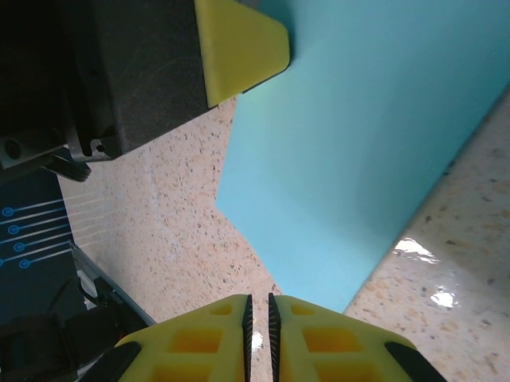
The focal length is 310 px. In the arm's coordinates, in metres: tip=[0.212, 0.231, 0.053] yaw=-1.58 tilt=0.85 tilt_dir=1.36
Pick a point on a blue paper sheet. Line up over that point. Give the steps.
Blue paper sheet: pixel (343, 142)
Going straight down, the gripper lands at: (349, 256)
Error right in the image ≈ -0.006 m
Error up in the image ≈ 0.044 m
Image right, in the arm's axes = (cos(yaw), sin(yaw)) = (cos(-1.58), sin(-1.58)) = (-0.009, -1.000)
Image up, in the arm's axes = (-sin(yaw), cos(yaw)) = (1.000, -0.009)
Move = error right * image right + error up * image up = -0.006 * (-0.009, -1.000) + 0.044 * (1.000, -0.009) = (0.044, 0.006) m
Target = tip + move = (0.212, 0.231) + (0.044, 0.006) = (0.256, 0.237) m
Length of the move = sqrt(0.044^2 + 0.006^2) = 0.044 m
Lined up already (within 0.02 m)? 0.044 >= 0.02, so no
